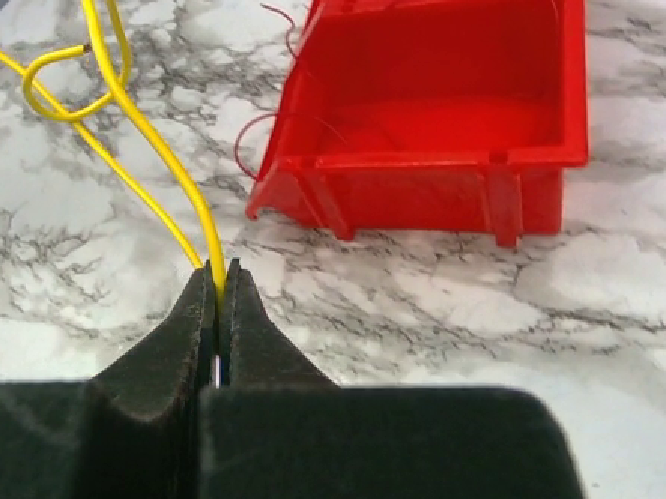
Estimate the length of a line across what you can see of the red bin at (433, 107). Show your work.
Physical size ≈ 16.3 cm
Edge pixels: (301, 46), (584, 46)
Size in pixels = 584 − 301 = 283 px
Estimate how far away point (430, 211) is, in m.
0.312
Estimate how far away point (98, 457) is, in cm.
3.9
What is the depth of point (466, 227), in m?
0.320
